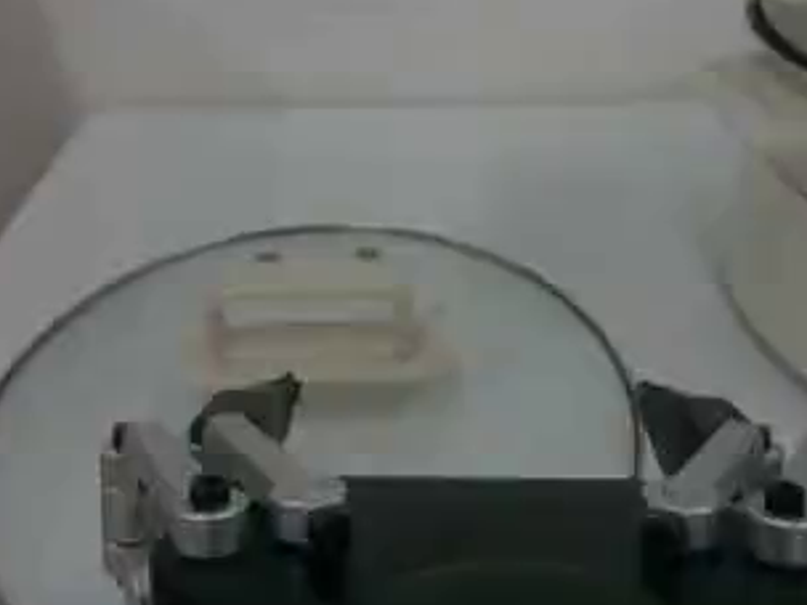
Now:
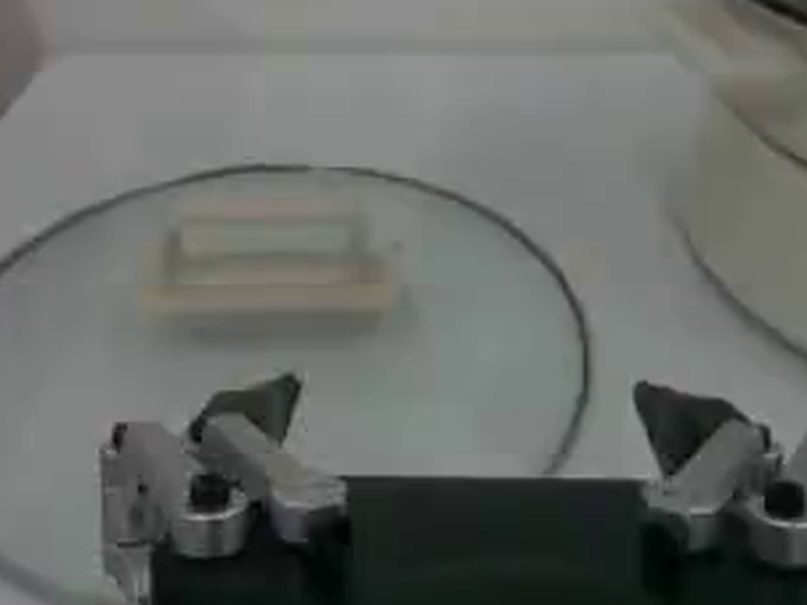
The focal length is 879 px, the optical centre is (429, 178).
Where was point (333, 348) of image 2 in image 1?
[380, 420]
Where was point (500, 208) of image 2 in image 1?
[540, 269]
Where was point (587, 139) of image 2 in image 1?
[625, 195]
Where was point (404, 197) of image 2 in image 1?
[444, 259]
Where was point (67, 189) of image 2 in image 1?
[108, 255]
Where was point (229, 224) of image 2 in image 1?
[274, 297]
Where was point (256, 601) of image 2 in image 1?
on the gripper
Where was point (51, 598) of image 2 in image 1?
out of view
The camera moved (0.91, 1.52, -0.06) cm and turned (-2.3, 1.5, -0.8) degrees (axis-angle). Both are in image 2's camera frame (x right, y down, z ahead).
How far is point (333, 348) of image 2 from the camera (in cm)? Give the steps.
Match in image 1: (380, 420)
Lens distortion: small
Without the rotation = (380, 420) rotated by (2.3, -1.5, 0.8) degrees = (354, 382)
Disparity in y = 382 - 348 = 34 px
Pixels from centre = 382 - 178 = 204 px
Depth = (focal length × move down - pixels from centre × move ahead) / disparity = (879 × 1.52 - 204 × (-0.06)) / 34 = (1336.08 - (-12.24)) / 34 = 1348.32 / 34 = 39.7 cm
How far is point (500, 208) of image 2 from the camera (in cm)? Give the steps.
Match in image 1: (540, 269)
Lens distortion: small
Without the rotation = (540, 269) rotated by (2.3, -1.5, 0.8) degrees = (515, 235)
Disparity in y = 235 - 208 = 27 px
Pixels from centre = 235 - 178 = 57 px
Depth = (focal length × move down - pixels from centre × move ahead) / disparity = (879 × 1.52 - 57 × (-0.06)) / 27 = (1336.08 - (-3.42)) / 27 = 1339.5 / 27 = 49.6 cm
